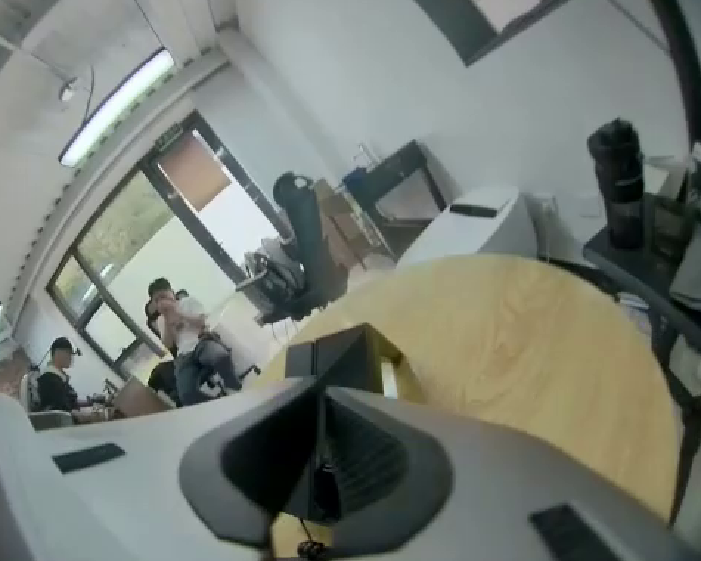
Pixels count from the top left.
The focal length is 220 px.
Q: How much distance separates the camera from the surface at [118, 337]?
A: 6.4 feet.
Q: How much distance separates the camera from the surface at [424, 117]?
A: 2.8 feet.
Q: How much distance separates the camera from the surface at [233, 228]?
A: 7.3 feet.
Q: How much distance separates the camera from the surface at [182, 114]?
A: 5.1 feet.
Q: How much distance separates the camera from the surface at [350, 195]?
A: 3.5 feet.
